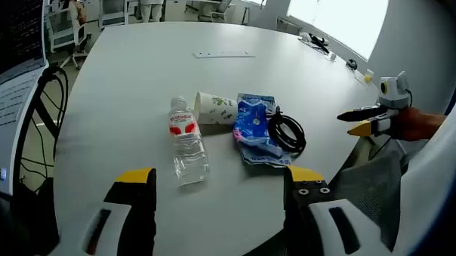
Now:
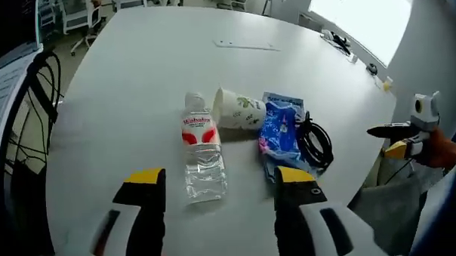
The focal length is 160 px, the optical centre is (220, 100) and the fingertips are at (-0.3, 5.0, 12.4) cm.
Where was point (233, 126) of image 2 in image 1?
[210, 121]
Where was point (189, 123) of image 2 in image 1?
[174, 119]
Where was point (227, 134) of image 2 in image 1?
[207, 129]
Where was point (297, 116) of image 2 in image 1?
[267, 110]
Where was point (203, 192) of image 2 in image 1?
[190, 176]
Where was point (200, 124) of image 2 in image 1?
[183, 119]
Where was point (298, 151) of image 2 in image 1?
[268, 137]
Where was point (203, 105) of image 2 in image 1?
[185, 106]
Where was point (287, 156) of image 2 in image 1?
[258, 142]
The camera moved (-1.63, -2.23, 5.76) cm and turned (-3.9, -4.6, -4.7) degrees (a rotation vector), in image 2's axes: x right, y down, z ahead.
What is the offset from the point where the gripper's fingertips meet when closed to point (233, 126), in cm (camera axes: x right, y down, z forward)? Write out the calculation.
In image 1: (210, 121)
Lens distortion: small
With the camera's turn undone = (210, 121) rotated by (3.9, 4.6, 4.7) degrees = (222, 110)
Shift in y = 110 - 126 = -16 px
Pixels from centre = 110 - 100 = 10 px
Depth = (focal length * move down - pixels from centre * move ahead) / shift = (160 * (-2.23) - 10 * 5.76) / (-16) = (-356.8 - 57.6) / (-16) = -414.4 / (-16) = 25.9 cm
Right of the camera = (x - centre x) * depth / focal length = (233 - 220) * 25.9 / 160 = 2.1 cm
Down from the camera = (y - centre y) * depth / focal length = (126 - 100) * 25.9 / 160 = 4.2 cm
Offset = (right, down, depth) - fingertips = (2.1, 4.2, 25.9) - (-0.3, 5.0, 12.4) = (2.4, -0.8, 13.5) cm
Is that point where the fingertips would close? no
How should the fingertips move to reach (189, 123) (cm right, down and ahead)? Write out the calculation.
In image 1: (174, 119)
Lens distortion: small
With the camera's turn undone = (174, 119) rotated by (3.9, 4.6, 4.7) degrees = (187, 105)
Shift in y = 105 - 123 = -18 px
Pixels from centre = 105 - 100 = 5 px
Depth = (focal length * move down - pixels from centre * move ahead) / shift = (160 * (-2.23) - 5 * 5.76) / (-18) = (-356.8 - 28.8) / (-18) = -385.6 / (-18) = 21.4 cm
Right of the camera = (x - centre x) * depth / focal length = (189 - 220) * 21.4 / 160 = -4.1 cm
Down from the camera = (y - centre y) * depth / focal length = (123 - 100) * 21.4 / 160 = 3.1 cm
Offset = (right, down, depth) - fingertips = (-4.1, 3.1, 21.4) - (-0.3, 5.0, 12.4) = (-3.8, -1.9, 9.0) cm
Is that point where the fingertips would close? no
